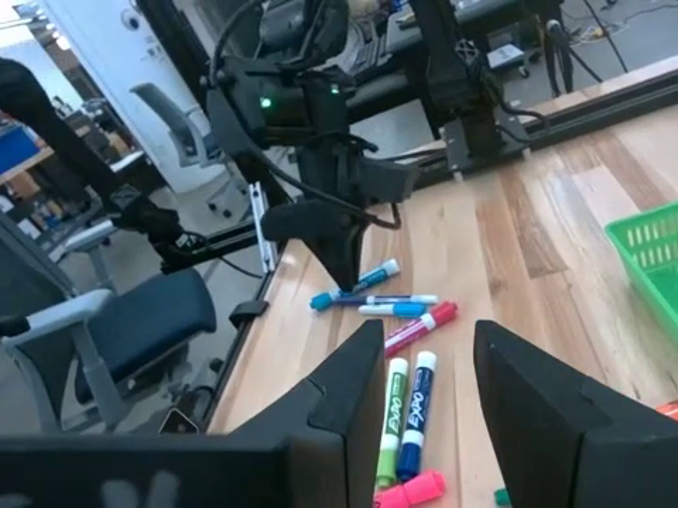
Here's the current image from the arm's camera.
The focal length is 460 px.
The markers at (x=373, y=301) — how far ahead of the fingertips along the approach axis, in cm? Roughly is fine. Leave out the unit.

39

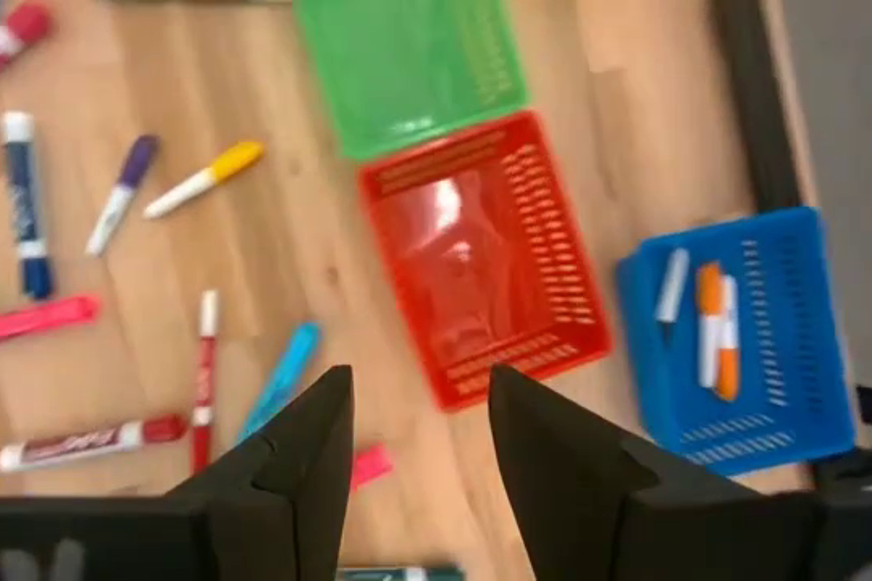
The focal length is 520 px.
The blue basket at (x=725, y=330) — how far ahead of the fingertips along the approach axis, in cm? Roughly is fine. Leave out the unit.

23

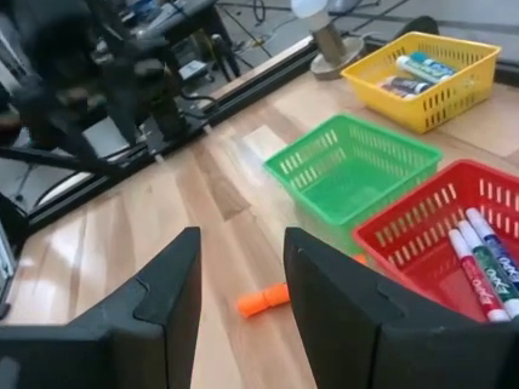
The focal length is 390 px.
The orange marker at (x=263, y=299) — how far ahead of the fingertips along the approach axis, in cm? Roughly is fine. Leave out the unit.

19

